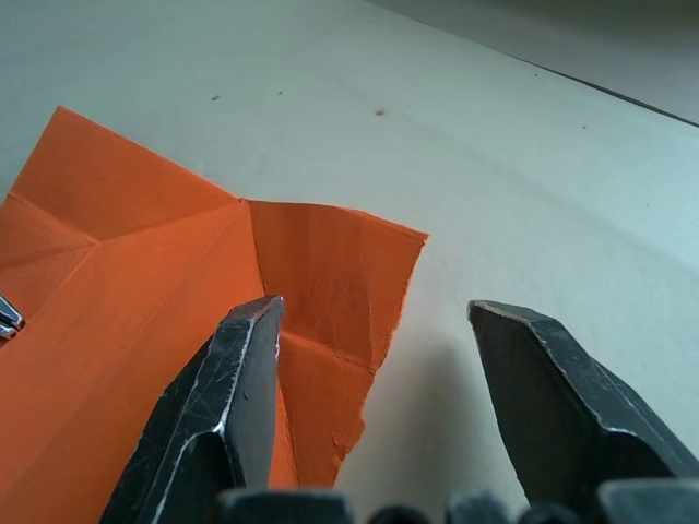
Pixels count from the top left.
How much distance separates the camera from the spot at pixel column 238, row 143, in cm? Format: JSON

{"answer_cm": 16.7}

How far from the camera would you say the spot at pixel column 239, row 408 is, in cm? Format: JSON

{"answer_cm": 6.6}

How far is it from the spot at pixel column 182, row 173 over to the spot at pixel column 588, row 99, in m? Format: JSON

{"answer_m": 0.155}

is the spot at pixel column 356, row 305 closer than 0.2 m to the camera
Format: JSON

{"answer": true}

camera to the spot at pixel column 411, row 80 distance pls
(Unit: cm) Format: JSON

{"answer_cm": 18.0}

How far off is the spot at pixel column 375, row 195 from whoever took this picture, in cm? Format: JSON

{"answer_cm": 14.3}

